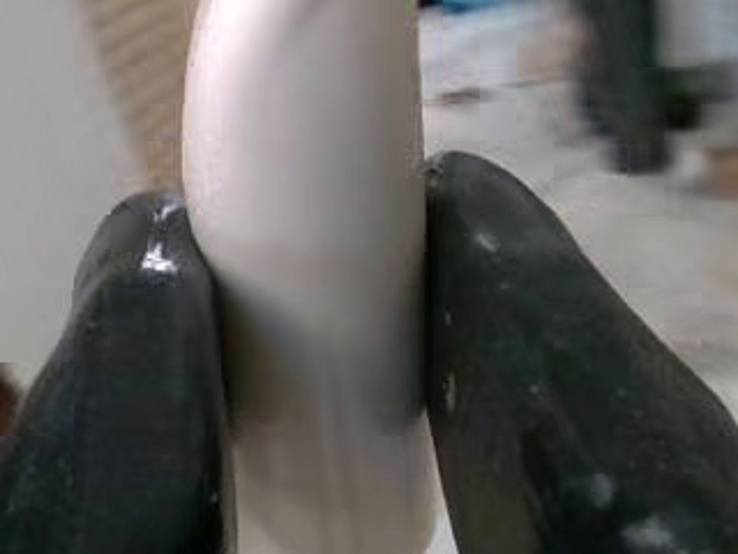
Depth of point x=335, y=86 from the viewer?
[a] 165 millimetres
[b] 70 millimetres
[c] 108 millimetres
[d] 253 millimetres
b
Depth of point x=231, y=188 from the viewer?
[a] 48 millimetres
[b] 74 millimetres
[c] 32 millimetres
b
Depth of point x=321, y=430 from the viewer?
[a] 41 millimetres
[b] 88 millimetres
b
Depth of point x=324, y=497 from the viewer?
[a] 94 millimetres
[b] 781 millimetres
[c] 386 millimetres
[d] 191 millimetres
a
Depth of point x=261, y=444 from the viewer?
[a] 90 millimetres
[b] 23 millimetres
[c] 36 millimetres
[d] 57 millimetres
a
